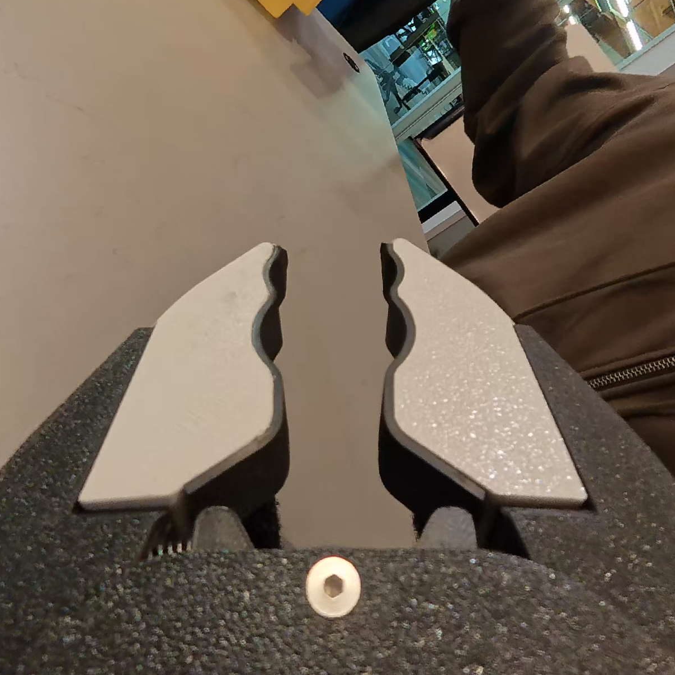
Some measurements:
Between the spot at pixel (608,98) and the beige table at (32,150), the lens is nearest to the beige table at (32,150).
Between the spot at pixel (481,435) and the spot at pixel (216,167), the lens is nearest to the spot at pixel (481,435).
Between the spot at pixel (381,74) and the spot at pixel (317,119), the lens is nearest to the spot at pixel (317,119).
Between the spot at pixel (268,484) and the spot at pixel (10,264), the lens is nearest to the spot at pixel (268,484).
